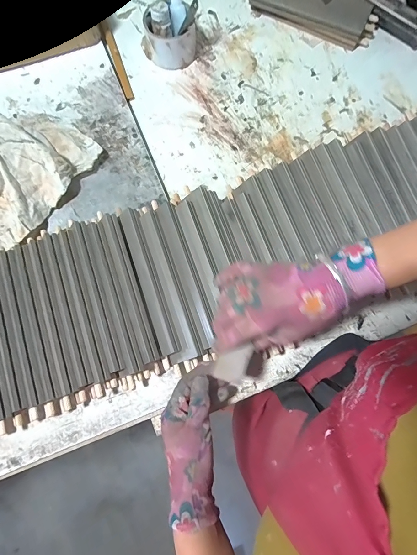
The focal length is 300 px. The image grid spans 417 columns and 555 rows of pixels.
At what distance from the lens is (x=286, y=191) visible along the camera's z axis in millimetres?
420

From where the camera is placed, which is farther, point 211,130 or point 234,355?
point 211,130

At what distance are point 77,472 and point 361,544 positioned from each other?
1.449 metres

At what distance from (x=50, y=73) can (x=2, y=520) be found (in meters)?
1.703

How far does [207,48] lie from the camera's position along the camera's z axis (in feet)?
1.783

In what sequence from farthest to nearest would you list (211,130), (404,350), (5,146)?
(211,130)
(5,146)
(404,350)

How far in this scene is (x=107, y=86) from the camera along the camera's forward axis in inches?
19.90

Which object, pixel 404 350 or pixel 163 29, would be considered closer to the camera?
pixel 404 350

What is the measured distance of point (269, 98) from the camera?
1.709 ft

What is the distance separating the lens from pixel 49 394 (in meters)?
0.347

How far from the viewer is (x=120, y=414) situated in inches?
15.39

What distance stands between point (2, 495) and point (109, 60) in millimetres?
1664

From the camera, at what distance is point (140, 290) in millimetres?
384

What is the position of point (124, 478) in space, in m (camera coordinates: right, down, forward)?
(-0.365, 0.870, 1.253)

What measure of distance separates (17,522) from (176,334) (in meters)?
1.522

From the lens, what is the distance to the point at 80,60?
51.7cm

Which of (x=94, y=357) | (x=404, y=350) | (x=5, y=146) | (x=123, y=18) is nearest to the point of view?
(x=404, y=350)

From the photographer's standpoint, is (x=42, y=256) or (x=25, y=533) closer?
(x=42, y=256)

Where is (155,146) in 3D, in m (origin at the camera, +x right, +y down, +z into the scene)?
(-0.089, -0.220, 0.498)

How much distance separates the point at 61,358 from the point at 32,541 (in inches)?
58.83

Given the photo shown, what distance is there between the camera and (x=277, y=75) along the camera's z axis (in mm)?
534

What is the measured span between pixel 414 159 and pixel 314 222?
17.1cm

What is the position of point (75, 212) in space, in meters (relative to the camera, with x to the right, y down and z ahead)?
(-0.206, -0.101, 0.455)
